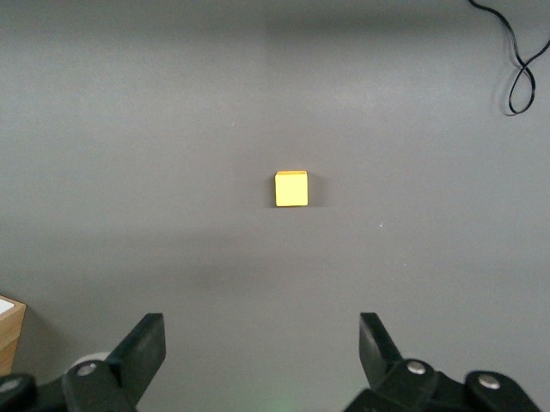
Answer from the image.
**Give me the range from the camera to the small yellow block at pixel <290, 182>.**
The camera is 522 millimetres from the small yellow block at pixel <290, 182>.

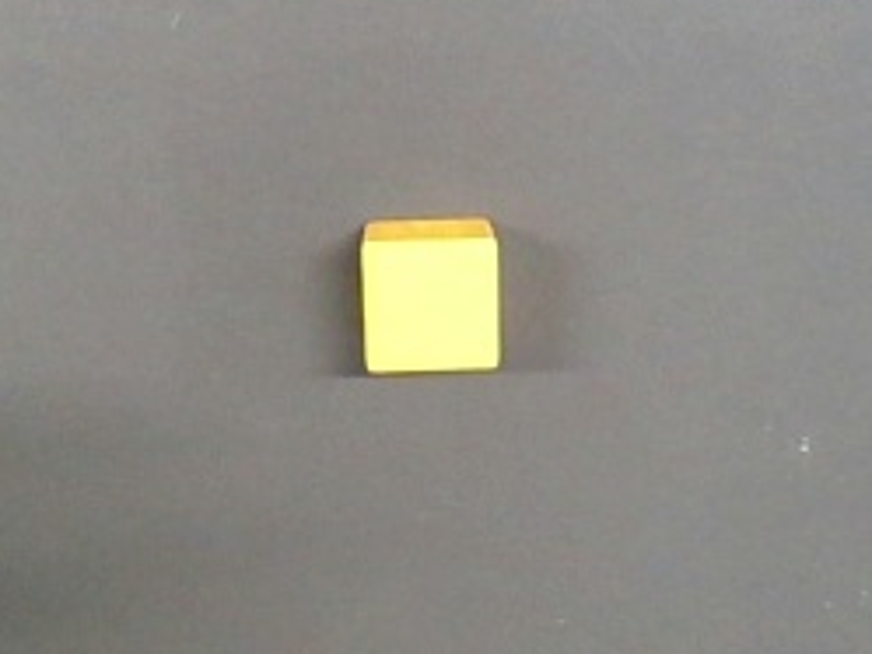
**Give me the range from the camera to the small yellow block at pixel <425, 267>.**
The camera is 499 millimetres from the small yellow block at pixel <425, 267>.

